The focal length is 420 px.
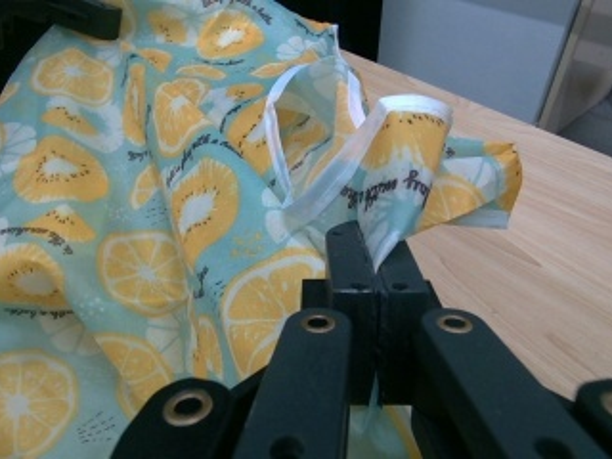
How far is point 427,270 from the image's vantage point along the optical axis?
31.2cm

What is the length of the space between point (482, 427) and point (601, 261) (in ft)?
1.078

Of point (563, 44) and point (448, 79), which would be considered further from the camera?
point (448, 79)

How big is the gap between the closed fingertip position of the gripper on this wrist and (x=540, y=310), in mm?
229

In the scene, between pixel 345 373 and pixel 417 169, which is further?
pixel 417 169

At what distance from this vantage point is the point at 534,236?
0.331 metres

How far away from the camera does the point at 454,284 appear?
302 mm

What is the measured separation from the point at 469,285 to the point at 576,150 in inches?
9.06

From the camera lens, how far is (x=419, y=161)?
100mm

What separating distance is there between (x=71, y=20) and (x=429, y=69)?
4.916 ft

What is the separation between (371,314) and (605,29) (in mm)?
1433

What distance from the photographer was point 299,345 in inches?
2.63

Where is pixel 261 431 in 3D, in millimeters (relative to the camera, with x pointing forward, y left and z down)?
(50, 5, 24)

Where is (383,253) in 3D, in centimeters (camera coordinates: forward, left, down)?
(9.4, -1.8, 0.5)

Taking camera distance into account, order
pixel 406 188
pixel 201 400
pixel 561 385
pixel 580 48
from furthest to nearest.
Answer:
pixel 580 48
pixel 561 385
pixel 406 188
pixel 201 400

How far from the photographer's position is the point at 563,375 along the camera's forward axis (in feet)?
0.803

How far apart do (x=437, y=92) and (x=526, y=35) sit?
3.248 ft

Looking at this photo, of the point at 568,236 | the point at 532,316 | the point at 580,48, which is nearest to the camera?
the point at 532,316

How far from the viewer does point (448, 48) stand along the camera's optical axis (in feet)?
4.764

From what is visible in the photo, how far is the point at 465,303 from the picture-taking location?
0.289 metres

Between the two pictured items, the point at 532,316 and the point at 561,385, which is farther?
the point at 532,316

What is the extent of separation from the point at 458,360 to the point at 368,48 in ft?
5.671

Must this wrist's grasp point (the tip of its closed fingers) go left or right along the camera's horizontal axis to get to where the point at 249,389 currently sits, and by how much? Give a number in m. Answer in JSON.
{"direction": "left", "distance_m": 0.023}

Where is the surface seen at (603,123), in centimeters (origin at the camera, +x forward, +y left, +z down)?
(149.1, -110.9, -39.6)

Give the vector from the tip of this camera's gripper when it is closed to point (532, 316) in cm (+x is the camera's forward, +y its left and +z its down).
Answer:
(16.4, -14.1, 5.1)

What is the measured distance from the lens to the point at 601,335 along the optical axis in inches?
10.32

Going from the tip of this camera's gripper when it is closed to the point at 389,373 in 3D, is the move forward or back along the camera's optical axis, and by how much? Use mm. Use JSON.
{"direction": "back", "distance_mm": 31}
